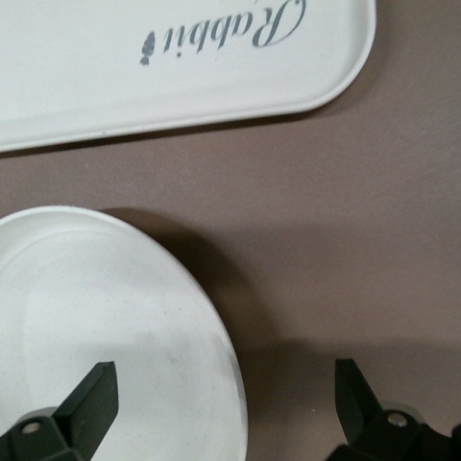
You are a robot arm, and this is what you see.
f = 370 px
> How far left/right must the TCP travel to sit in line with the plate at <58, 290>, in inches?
3.9 inches left
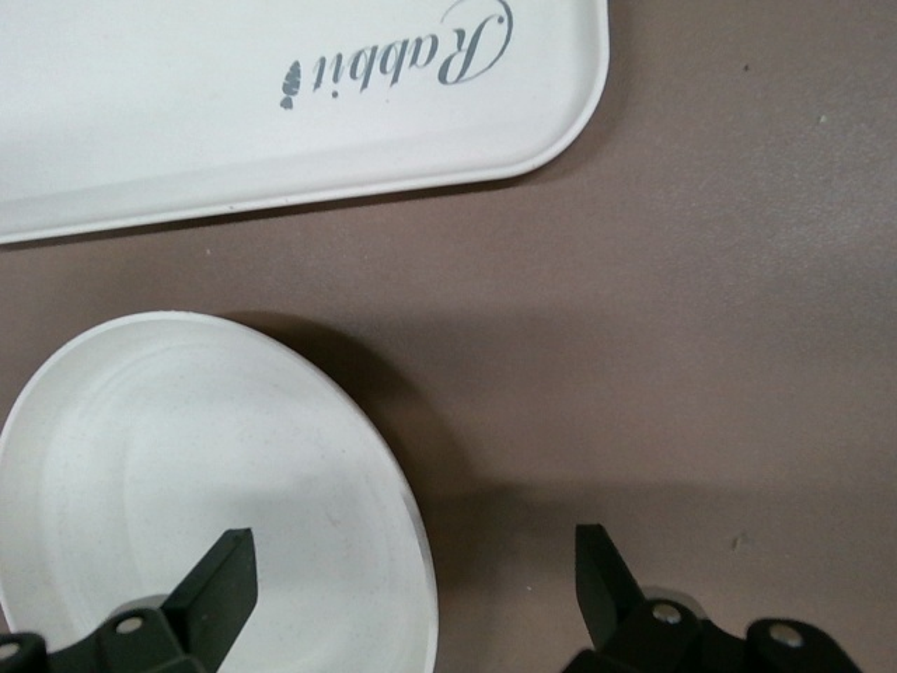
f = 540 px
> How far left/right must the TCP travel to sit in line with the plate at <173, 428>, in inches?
4.0 inches left
